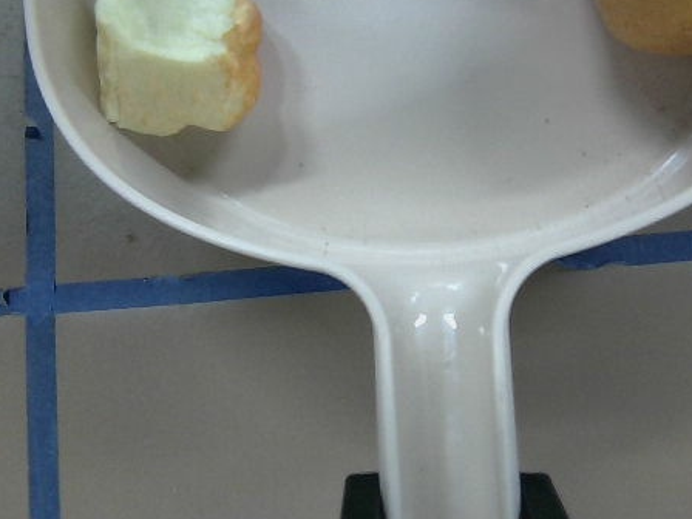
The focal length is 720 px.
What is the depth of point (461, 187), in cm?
23.3
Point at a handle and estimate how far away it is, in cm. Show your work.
Pixel: (440, 322)
Endpoints: (381, 450), (515, 447)
Size in the image = √((515 − 381)² + (450 − 447)²) = 134 px
Actual size ≈ 2.9 cm
Distance = focal length × actual size ÷ size in the image = 720 × 2.9 ÷ 134 = 15.6 cm
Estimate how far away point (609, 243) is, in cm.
23.6
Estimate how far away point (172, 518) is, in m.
0.23
